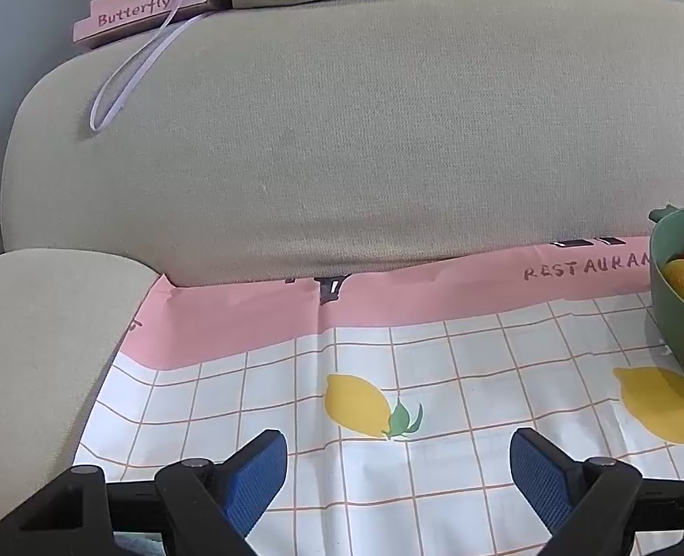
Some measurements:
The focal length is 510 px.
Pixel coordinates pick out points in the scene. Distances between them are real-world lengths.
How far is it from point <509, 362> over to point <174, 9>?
544 millimetres

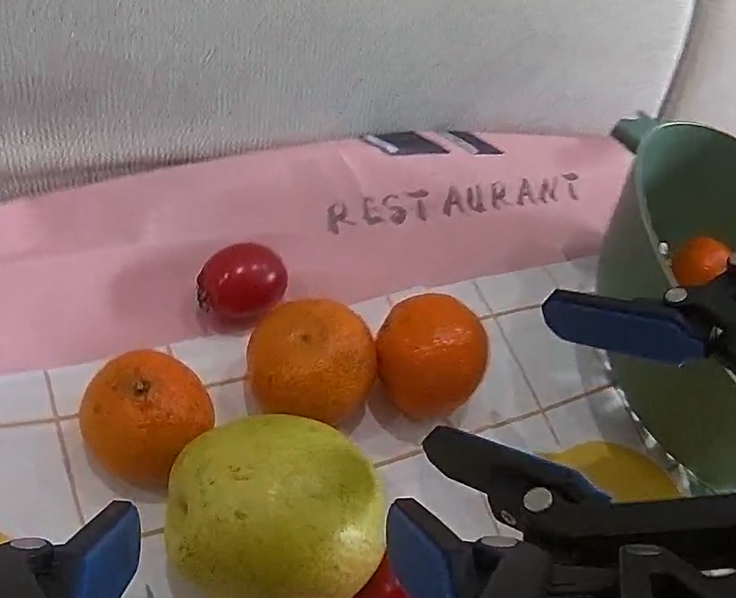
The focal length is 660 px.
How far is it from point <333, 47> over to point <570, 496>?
266 millimetres

